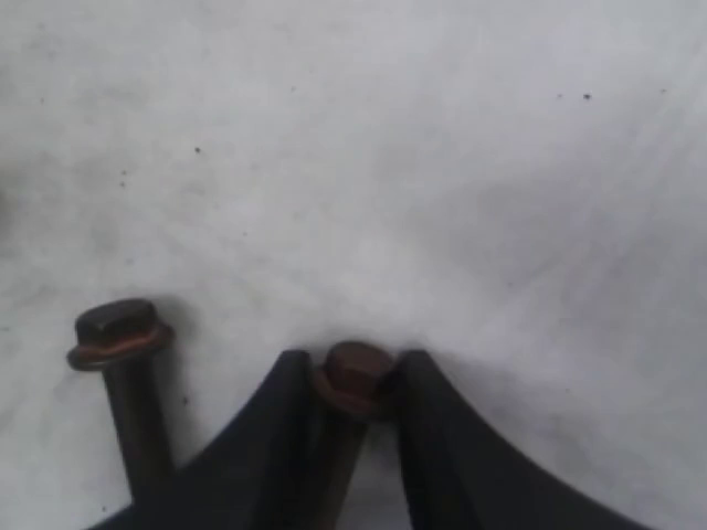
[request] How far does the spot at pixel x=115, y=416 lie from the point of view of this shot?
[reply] Roughly 12.1cm
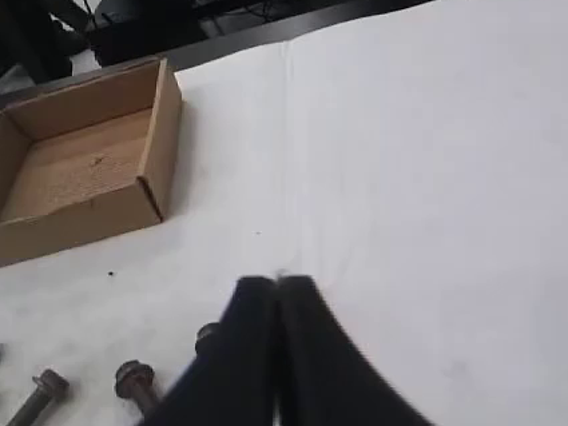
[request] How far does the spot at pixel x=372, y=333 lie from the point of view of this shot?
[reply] Roughly 33.1cm
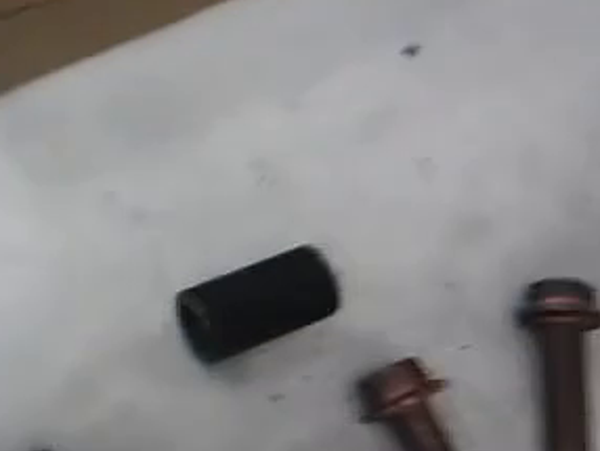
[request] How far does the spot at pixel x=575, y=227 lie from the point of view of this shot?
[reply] Roughly 26.7cm
